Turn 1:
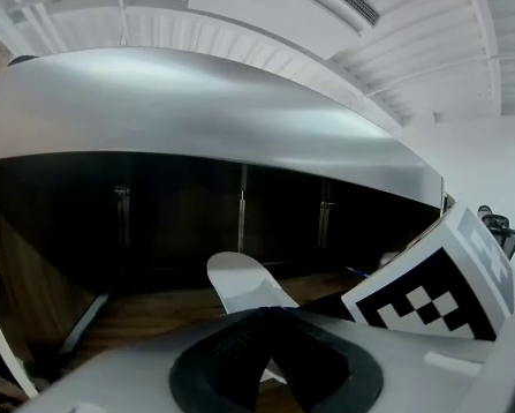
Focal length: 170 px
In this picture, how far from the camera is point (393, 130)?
2908 millimeters
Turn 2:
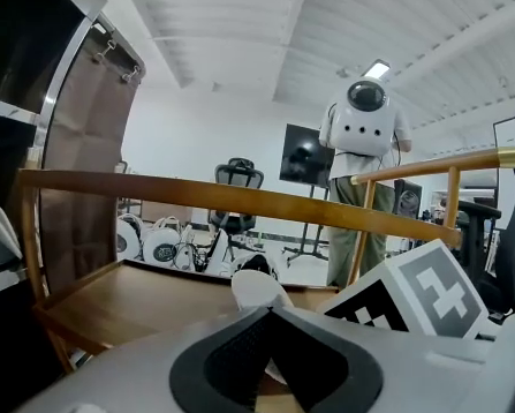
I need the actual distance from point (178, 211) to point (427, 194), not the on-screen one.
5378 millimeters
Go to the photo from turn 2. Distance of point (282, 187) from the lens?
3301 millimeters
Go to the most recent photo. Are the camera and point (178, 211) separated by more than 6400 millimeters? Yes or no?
no
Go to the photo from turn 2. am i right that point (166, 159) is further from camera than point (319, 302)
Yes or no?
yes
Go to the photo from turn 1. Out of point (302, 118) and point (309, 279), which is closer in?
point (302, 118)
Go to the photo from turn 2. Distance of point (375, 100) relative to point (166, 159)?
3306 millimeters
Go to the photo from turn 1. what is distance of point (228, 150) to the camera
112 millimeters
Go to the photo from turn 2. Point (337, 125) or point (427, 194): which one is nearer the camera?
point (337, 125)
